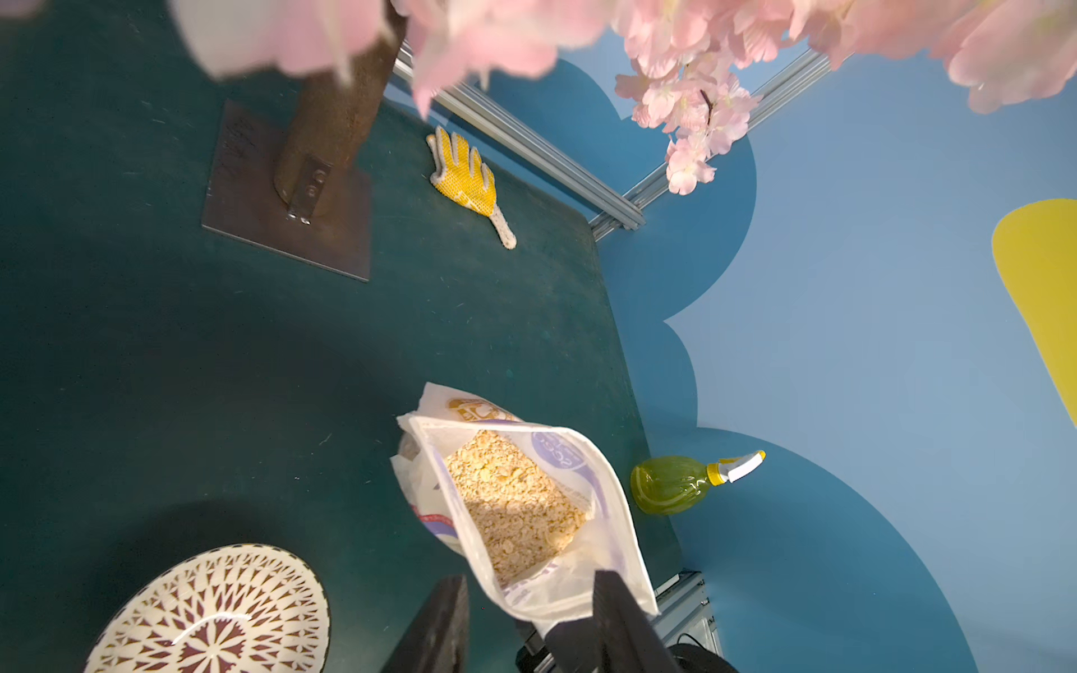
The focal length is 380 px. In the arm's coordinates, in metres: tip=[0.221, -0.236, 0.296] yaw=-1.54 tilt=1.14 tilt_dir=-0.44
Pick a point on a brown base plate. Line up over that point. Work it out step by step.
Brown base plate: pixel (244, 213)
Spot straight below the gripper: (279, 573)
Offset right in the picture ≈ -0.088 m
Offset up in the picture ≈ 0.267 m
Picture right, in the arm's axes = (cos(yaw), sin(yaw)) = (cos(-1.54), sin(-1.54)) = (0.031, -1.000)
Picture up, in the arm's axes = (-sin(yaw), cos(yaw)) = (1.000, 0.031)
Move = offset right × picture right + offset up × picture up = -0.088 × (0.031, -1.000) + 0.267 × (1.000, 0.031) = (0.264, 0.096) m
New position = tip + move = (0.221, -0.236) + (0.264, 0.096) = (0.485, -0.140) m
Length of the move = √(0.264² + 0.096²) = 0.281 m
Lined up already (within 0.02 m)? 0.281 ≥ 0.02, so no
